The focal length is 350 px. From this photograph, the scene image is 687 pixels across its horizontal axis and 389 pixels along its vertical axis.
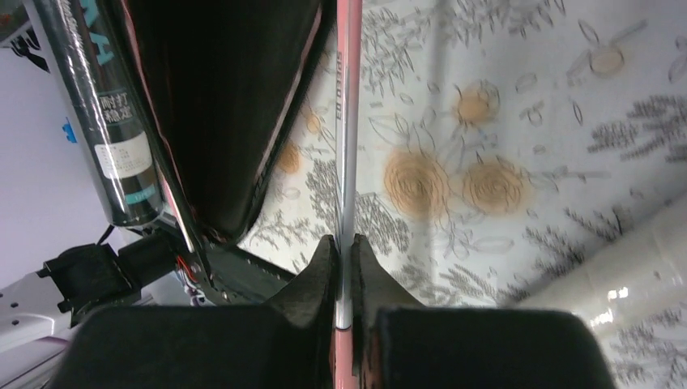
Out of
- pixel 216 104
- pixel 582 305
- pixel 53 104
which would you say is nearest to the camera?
pixel 582 305

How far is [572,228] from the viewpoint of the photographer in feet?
0.478

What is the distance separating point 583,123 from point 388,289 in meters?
0.101

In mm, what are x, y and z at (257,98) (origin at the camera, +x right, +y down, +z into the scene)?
(-59, -66, 230)

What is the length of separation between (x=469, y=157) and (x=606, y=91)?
0.187 feet

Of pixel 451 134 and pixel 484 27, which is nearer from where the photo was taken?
pixel 484 27

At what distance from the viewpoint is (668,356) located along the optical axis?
142mm

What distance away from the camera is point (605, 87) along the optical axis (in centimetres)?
11.9

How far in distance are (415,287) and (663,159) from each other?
0.141 meters

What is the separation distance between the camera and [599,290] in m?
0.128

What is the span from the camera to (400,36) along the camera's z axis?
160 mm

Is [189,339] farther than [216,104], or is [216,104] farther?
[216,104]

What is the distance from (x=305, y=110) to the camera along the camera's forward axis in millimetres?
221

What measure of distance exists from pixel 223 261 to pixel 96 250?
0.166 meters

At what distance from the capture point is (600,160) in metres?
0.129

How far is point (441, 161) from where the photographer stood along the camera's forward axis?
173 mm

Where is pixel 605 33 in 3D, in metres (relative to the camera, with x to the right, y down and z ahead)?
(0.085, -0.054, 0.114)
